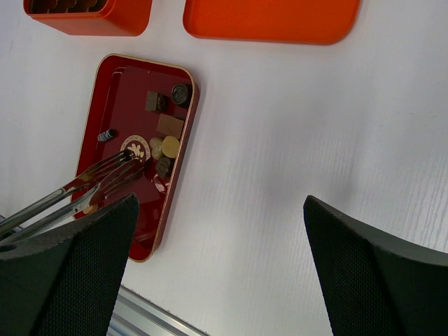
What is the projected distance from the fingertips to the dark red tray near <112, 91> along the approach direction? 239 mm
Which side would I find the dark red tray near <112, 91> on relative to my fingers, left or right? Left
